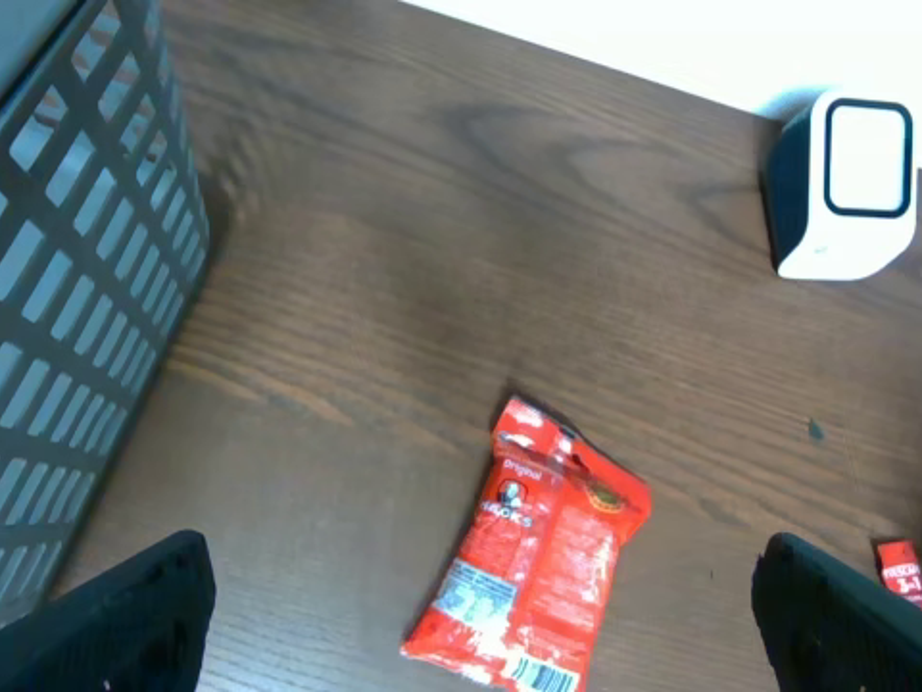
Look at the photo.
> Turn this picture through a full turn: is the grey basket near x=37, y=231 then on the right or left of it?
left
> Suppose another picture is butted against this photo's right edge. Is the grey basket near x=37, y=231 nearer that shared border than the opposite edge?
no
